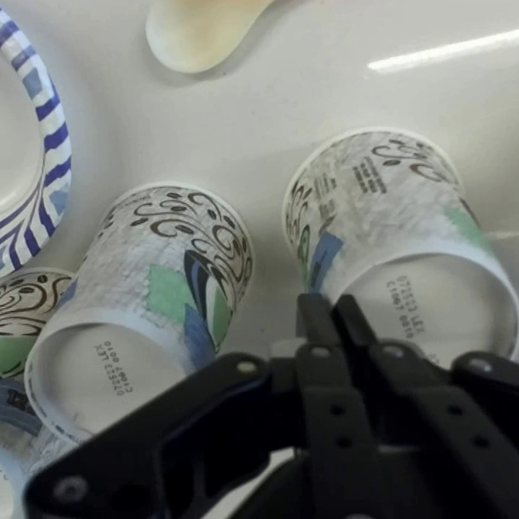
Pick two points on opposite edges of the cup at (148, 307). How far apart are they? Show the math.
Real span ≈ 13.2 cm
Edge pixels: (75, 441), (211, 193)
Span in the image = √((211 - 75)² + (441 - 193)²) = 283 px
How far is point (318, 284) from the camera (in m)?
0.183
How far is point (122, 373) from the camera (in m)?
0.193
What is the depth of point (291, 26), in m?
0.233
